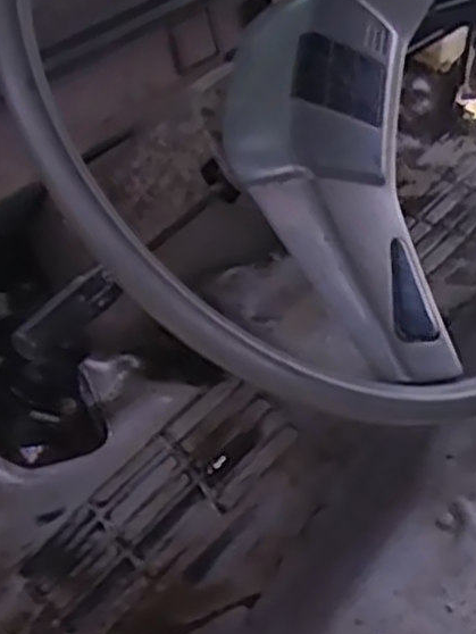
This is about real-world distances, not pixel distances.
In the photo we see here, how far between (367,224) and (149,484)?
728 mm

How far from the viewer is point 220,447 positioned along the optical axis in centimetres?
113.3

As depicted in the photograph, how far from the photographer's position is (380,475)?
3.276ft

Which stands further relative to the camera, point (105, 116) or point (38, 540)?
point (38, 540)

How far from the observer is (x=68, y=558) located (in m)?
1.03

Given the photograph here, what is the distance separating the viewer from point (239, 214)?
0.51 metres

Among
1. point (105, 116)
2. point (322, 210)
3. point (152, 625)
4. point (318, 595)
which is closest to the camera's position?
point (322, 210)

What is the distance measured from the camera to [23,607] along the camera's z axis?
0.98 meters

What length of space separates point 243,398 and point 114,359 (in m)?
0.19

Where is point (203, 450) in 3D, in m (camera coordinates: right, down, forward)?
(-0.045, 0.179, 1.128)

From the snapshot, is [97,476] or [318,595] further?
[97,476]

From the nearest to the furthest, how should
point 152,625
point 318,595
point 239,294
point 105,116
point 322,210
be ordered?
point 322,210 < point 105,116 < point 318,595 < point 152,625 < point 239,294

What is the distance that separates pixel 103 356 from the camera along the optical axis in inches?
46.39

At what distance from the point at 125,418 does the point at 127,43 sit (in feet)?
1.99

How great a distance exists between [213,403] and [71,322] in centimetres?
75.7

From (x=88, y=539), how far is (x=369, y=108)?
29.43 inches

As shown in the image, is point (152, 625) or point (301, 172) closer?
point (301, 172)

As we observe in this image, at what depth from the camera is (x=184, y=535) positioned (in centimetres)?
104.7

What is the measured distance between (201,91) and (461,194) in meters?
1.08

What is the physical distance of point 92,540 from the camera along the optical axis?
104.1 centimetres

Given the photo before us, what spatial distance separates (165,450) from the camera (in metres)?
1.12

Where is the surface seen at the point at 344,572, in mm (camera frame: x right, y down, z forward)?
(105, 249, 814)

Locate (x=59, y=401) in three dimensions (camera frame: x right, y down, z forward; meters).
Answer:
(-0.219, 0.104, 1.049)
